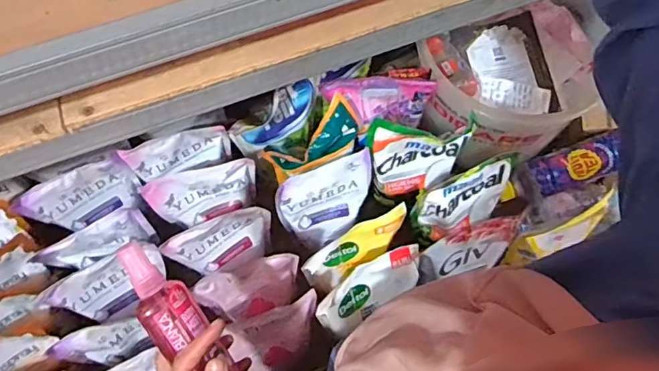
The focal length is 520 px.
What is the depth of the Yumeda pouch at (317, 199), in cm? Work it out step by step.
Endpoints: (277, 215), (371, 178)
Physical size ≈ 13.3 cm
Apparent size = √((371 - 277)² + (215 - 178)²) = 101 px
Distance = focal length · physical size / apparent size = 520 · 13.3 / 101 = 68.5 cm
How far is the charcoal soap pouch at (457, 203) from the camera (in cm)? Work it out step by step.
Endpoints: (409, 217), (517, 164)
Physical size ≈ 15.1 cm
Apparent size = √((517 - 409)² + (217 - 164)²) = 120 px
Distance = focal length · physical size / apparent size = 520 · 15.1 / 120 = 65.4 cm
